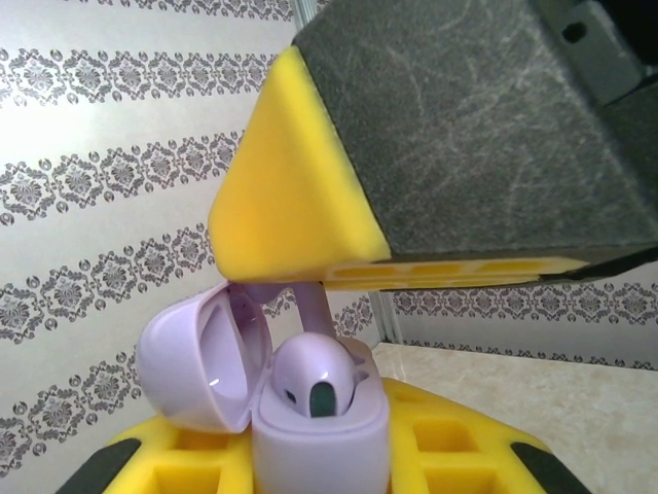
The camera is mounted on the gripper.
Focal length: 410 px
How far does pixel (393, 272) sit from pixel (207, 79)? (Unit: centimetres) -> 71.4 cm
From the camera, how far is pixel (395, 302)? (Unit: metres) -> 0.936 m
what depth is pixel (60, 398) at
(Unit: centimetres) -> 49.6 cm
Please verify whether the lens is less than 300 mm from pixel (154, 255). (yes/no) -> No
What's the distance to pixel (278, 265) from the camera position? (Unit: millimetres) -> 62 mm
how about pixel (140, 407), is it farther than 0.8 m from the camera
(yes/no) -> No
